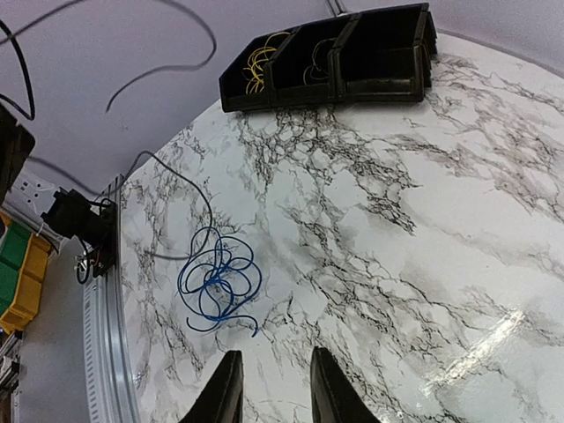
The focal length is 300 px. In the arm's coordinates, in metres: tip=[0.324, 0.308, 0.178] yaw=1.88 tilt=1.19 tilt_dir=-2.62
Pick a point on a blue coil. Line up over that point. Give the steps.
Blue coil: pixel (226, 269)
Going straight down, the gripper lands at: (372, 388)
Offset right in the image ≈ -0.156 m
Offset up in the image ≈ 0.154 m
Image right, in the arm's axes = (cos(yaw), sin(yaw)) = (cos(1.88), sin(1.88)) = (-0.304, 0.953)
Image up, in the arm's axes = (-sin(yaw), cos(yaw)) = (-0.953, -0.304)
Move = offset right × image right + offset up × image up = -0.156 × (-0.304, 0.953) + 0.154 × (-0.953, -0.304) = (-0.099, -0.195) m
Target = tip + move = (0.324, 0.308) + (-0.099, -0.195) = (0.225, 0.113) m
Length of the move = √((-0.099)² + (-0.195)²) = 0.219 m
Lined up before moving (within 0.02 m)? 0.219 ≥ 0.02, so no
